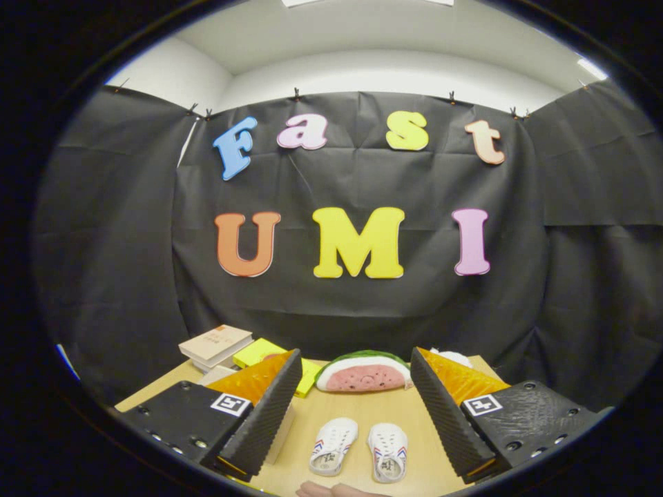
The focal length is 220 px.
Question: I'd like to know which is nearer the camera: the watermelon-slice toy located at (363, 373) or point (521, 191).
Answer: watermelon-slice toy located at (363, 373)

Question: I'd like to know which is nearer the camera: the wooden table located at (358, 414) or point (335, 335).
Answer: wooden table located at (358, 414)

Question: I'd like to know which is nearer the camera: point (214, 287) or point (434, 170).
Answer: point (434, 170)

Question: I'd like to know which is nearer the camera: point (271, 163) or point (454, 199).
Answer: point (454, 199)

